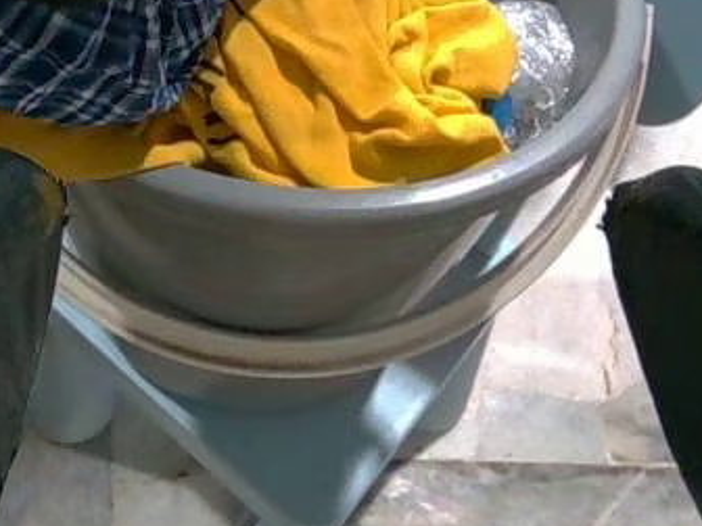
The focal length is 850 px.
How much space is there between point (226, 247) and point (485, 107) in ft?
0.460

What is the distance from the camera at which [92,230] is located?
1.242ft

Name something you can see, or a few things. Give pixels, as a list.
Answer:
- bucket [299, 251]

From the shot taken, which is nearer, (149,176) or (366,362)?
(149,176)

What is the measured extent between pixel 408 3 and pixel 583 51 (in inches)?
3.65

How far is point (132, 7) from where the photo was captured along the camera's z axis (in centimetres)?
25.5

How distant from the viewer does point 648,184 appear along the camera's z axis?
0.100 metres

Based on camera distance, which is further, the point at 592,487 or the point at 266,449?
the point at 592,487

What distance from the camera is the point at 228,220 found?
0.309 m

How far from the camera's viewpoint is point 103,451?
84.3 cm

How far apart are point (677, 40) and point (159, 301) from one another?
0.328 m

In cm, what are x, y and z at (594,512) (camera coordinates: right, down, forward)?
(24.2, 24.8, 89.5)

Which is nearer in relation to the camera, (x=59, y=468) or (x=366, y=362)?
(x=366, y=362)

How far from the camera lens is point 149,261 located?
14.52 inches

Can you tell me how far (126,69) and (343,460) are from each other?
0.402 metres

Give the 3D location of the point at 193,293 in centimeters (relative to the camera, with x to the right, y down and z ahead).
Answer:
(-7.2, 1.4, 37.9)

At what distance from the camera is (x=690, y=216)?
0.089 metres

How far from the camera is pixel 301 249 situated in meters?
0.324
